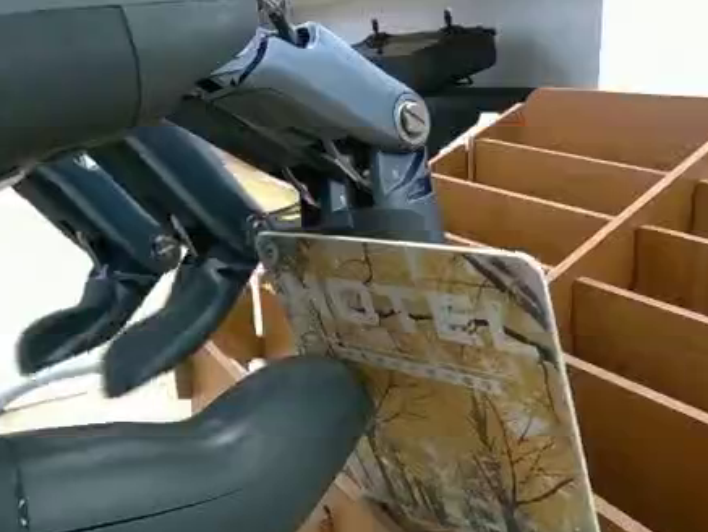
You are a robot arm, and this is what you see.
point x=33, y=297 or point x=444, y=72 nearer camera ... point x=33, y=297
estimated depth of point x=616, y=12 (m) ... 0.474
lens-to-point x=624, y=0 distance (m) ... 0.472
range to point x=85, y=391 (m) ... 0.329
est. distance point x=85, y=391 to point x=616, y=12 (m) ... 0.406
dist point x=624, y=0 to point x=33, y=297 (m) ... 0.445
